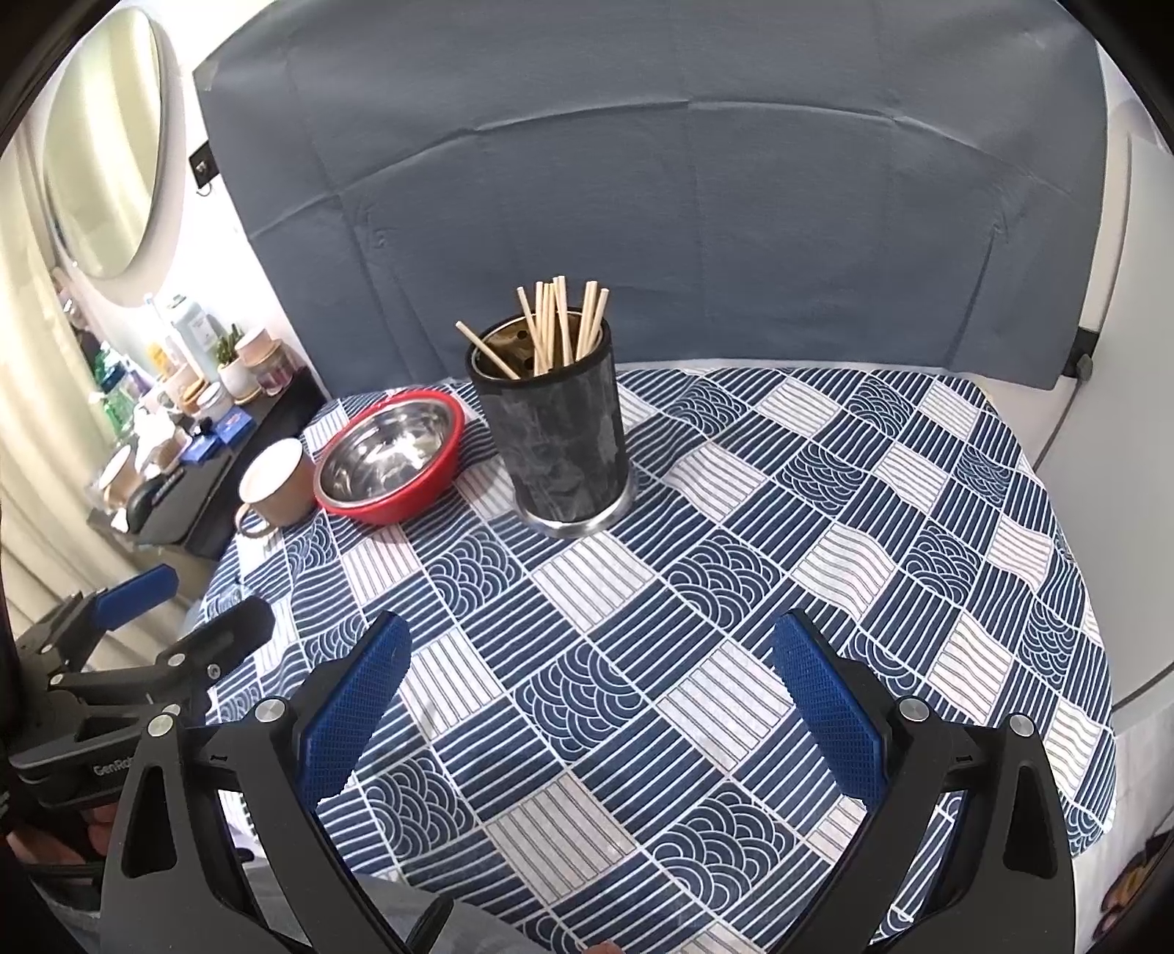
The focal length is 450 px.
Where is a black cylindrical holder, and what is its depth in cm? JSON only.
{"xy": [556, 425], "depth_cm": 31.0}
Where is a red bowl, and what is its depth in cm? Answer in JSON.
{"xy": [417, 494], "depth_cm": 39.6}
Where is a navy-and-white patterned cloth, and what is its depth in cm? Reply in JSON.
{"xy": [593, 756], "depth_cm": 26.7}
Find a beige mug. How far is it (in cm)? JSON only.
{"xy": [279, 481], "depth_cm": 42.2}
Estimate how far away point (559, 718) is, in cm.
28.9
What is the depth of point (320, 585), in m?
0.399
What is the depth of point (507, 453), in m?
0.336
